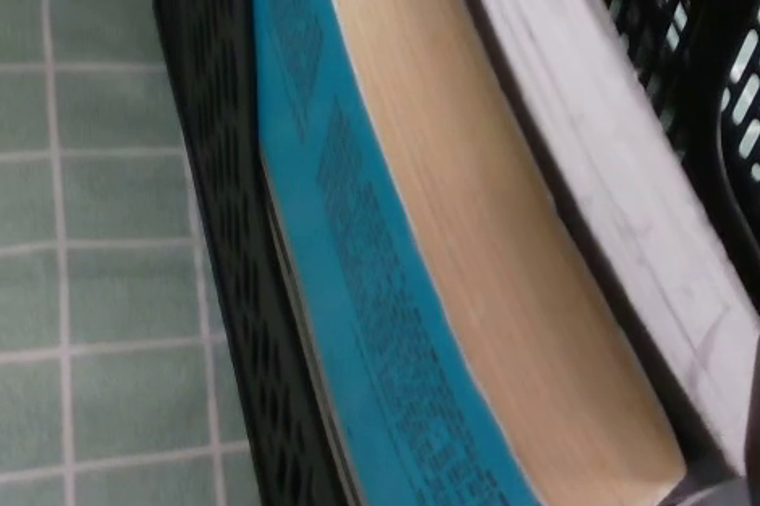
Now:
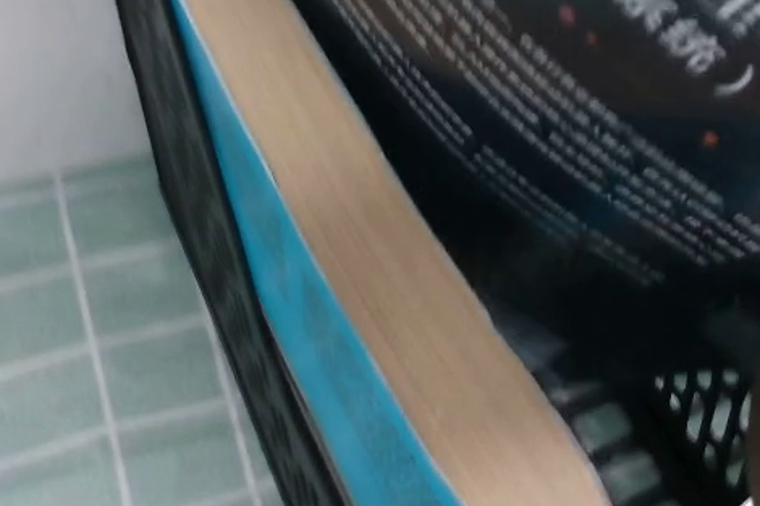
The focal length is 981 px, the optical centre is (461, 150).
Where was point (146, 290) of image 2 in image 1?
[122, 108]
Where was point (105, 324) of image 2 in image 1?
[73, 133]
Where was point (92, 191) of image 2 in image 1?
out of view
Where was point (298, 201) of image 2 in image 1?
[358, 13]
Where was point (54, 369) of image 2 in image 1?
[8, 170]
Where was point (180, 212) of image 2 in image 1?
[176, 31]
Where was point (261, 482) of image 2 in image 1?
[211, 334]
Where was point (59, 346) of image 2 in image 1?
[17, 148]
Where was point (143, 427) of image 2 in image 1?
[94, 251]
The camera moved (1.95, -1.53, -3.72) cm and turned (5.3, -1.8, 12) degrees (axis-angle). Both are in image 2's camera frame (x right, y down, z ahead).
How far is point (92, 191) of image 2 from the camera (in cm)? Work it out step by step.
Match in image 1: out of view, so can't triangulate
Depth by eye ≈ 49.7 cm
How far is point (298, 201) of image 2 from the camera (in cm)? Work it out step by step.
Match in image 1: (358, 13)
Lens distortion: small
Corrected for the turn = (358, 13) rotated by (-5.3, 1.8, -12) degrees = (373, 125)
Parallax in y = 125 − 201 = -76 px
Pixels from centre = 125 − 150 = -25 px
Depth = (focal length × move down − pixels from centre × move ahead) ÷ parallax = (981 × (-1.53) − (-25) × (-3.72)) ÷ (-76) = (-1500.93 − 93) ÷ (-76) = -1593.93 ÷ (-76) = 21.0 cm
